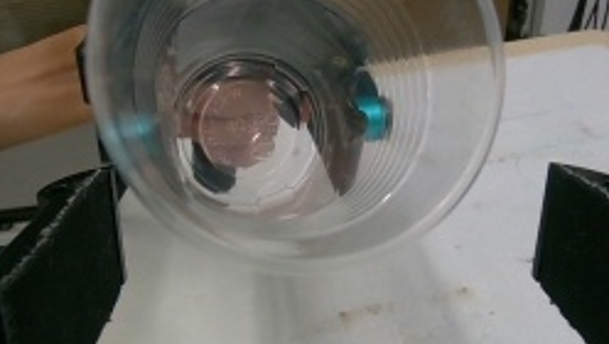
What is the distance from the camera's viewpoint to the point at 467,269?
318 mm

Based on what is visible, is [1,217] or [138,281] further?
[1,217]

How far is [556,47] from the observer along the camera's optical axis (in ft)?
2.096

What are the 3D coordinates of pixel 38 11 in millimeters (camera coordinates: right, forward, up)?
(-1065, 2064, 644)

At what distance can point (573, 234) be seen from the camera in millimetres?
91

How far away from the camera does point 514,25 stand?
2144 mm

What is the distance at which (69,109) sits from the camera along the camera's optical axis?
1.202ft

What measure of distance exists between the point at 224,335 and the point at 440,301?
120 mm

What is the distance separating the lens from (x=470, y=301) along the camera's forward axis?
297mm

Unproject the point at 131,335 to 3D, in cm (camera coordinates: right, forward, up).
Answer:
(-9.7, 29.3, -9.1)

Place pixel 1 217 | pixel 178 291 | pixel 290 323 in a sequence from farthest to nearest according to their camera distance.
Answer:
pixel 1 217
pixel 178 291
pixel 290 323

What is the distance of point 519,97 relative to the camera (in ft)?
1.654

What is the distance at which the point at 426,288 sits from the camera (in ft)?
1.011

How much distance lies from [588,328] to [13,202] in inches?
68.96

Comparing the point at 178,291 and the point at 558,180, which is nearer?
the point at 558,180

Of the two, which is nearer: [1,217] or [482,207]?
[482,207]

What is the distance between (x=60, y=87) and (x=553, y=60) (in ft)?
1.576

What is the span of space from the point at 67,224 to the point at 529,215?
335mm

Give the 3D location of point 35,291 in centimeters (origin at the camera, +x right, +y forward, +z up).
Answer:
(-3.4, 6.4, -1.5)

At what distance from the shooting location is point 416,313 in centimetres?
29.2

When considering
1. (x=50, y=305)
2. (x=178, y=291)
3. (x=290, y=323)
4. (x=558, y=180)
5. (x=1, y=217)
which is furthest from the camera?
(x=1, y=217)

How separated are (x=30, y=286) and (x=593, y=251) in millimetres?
82
